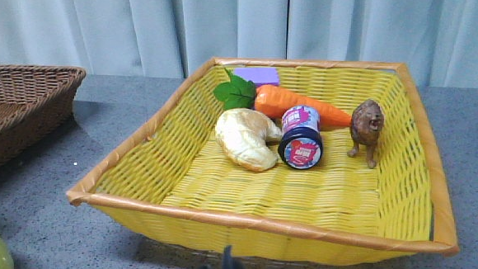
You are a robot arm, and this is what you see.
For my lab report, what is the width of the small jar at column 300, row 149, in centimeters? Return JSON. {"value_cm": 4.0}
